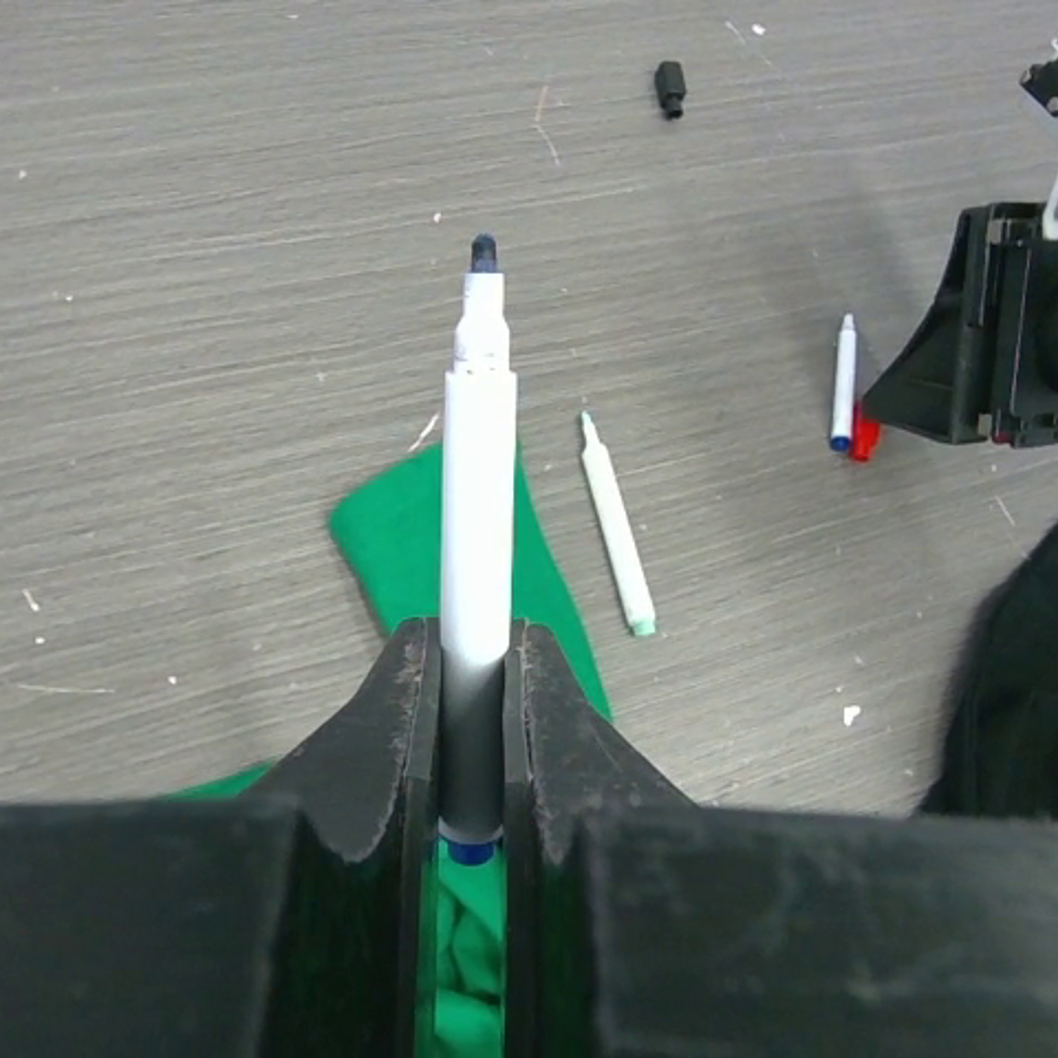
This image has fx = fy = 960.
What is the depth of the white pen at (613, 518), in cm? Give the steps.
Real size ≈ 11.1 cm
Endpoints: (583, 413), (646, 633)
Apparent size = √((646 - 583)² + (633 - 413)²) = 229 px
Depth = focal length × real size / apparent size = 960 × 11.1 / 229 = 46.5 cm
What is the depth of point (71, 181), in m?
0.457
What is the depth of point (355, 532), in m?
0.418
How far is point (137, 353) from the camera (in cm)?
43.5
